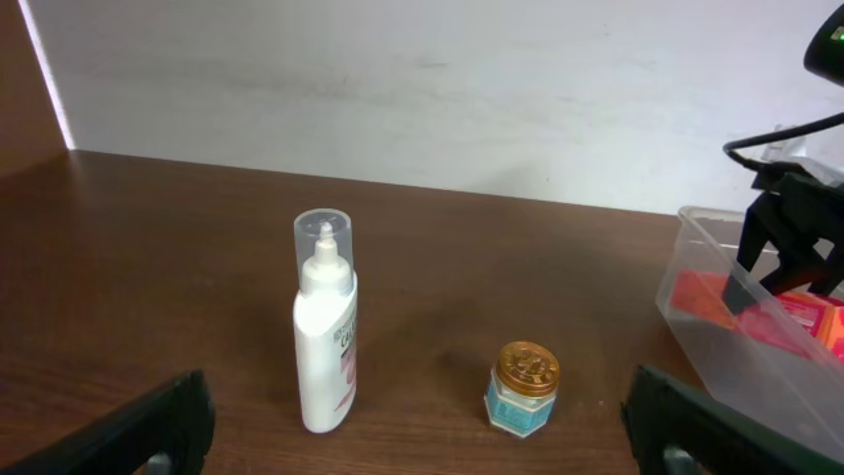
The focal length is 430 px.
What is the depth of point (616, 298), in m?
0.431
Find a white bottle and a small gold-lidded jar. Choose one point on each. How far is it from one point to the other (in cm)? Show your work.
White bottle: pixel (326, 298), depth ≈ 22.6 cm
Small gold-lidded jar: pixel (520, 396), depth ≈ 26.3 cm
Difference in the image plane ≈ 12.9 cm
Depth difference = 26.3 − 22.6 = 3.7 cm
Straight-line distance = √(difference in the image plane² + depth difference²) = √(12.9² + 3.7²) = 13.4 cm
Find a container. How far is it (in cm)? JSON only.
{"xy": [772, 375], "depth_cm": 27.7}
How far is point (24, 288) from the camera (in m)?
0.365
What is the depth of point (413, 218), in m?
0.545
